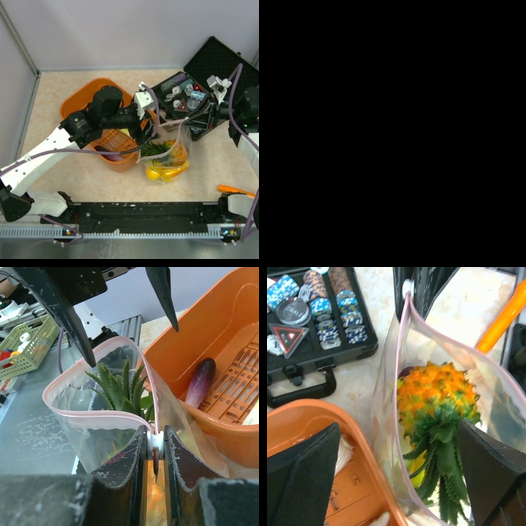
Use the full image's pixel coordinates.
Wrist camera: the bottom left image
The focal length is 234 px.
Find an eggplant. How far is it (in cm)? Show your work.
Position in the image: (200, 381)
Endpoints: (191, 378), (211, 385)
Apparent size = sqrt((211 - 191)^2 + (385 - 378)^2) = 21 px
Real size: about 4.4 cm
Depth = focal length * real size / apparent size = 234 * 4.4 / 21 = 49.0 cm
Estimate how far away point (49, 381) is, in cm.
80.4
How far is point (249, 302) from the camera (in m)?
0.544
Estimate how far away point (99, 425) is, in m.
0.159
